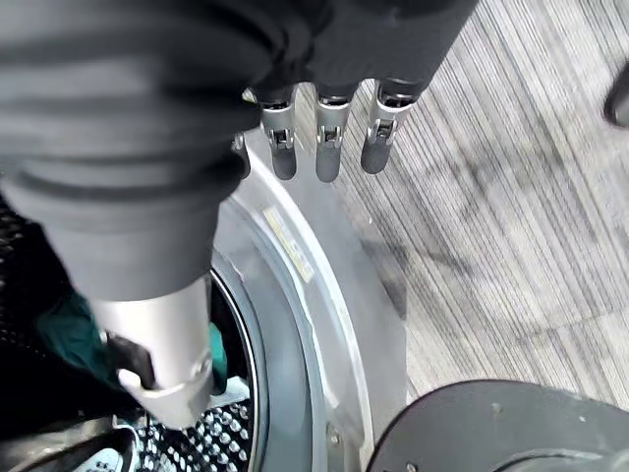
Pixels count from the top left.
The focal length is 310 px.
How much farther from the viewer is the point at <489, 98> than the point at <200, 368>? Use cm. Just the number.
29.6

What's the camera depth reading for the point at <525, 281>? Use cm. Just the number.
46.8

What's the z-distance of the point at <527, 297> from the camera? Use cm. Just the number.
47.5

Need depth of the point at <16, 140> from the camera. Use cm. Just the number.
5.2

